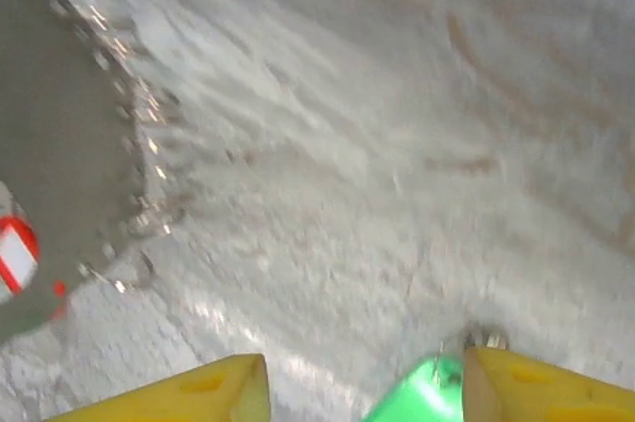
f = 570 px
**If this image were rotated 180 degrees, on which side of the green-tagged key at (418, 416) would the red-tagged key at (10, 242) be, right or left?**
right

**Turning the image 90 degrees clockwise, in which half would the red-tagged key at (10, 242) land, top or bottom?**
top

**If y grows downward from the top of the photo, does the green-tagged key at (418, 416) have a bigger y than the red-tagged key at (10, 242)?**
yes

**Would the green-tagged key at (418, 416) be cut away before the middle if you cropped the photo bit by bit from its right side?**
yes

